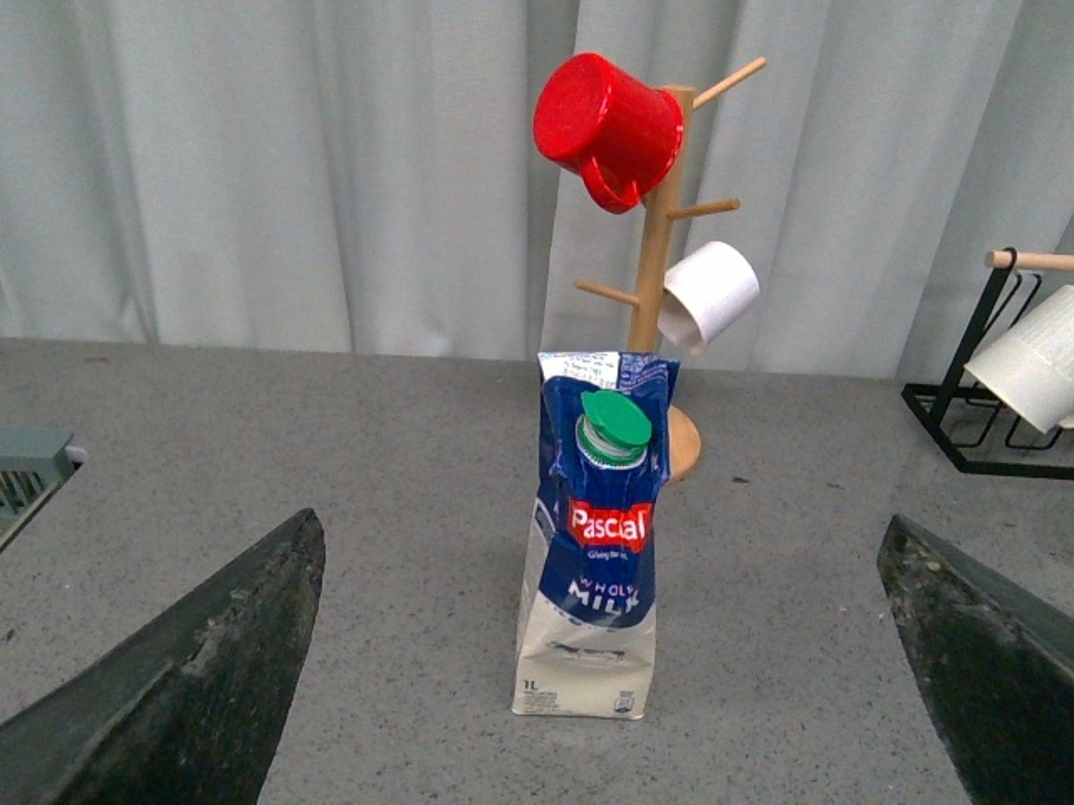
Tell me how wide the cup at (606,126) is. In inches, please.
3.7 inches.

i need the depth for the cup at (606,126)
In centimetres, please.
38.7 centimetres.

